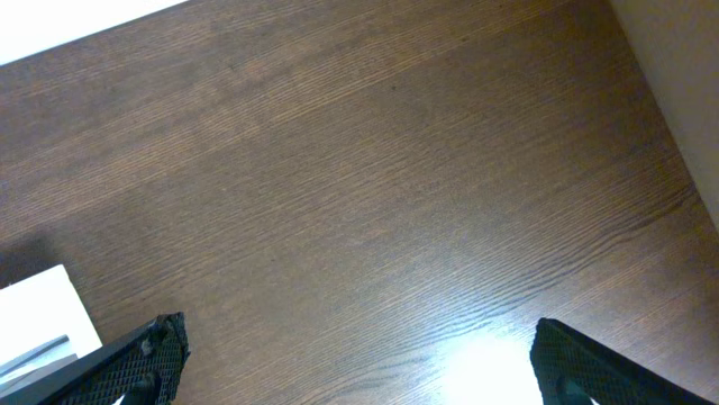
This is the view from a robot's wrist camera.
forward reach from the fingertips to the container at pixel (39,315): 16.6 cm
lateral correction for the container at pixel (39,315): left
